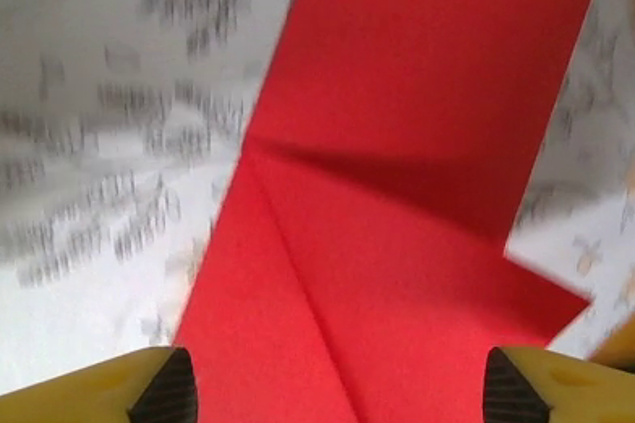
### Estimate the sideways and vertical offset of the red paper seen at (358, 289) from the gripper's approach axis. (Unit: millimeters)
6 right / 35 down

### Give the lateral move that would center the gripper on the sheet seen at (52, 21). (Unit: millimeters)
53 left

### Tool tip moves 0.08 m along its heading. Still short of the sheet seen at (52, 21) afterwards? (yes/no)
no

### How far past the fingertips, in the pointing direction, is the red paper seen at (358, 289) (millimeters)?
63

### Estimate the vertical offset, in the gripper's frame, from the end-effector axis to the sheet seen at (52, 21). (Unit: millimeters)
41 up

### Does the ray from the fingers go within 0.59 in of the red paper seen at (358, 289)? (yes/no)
no

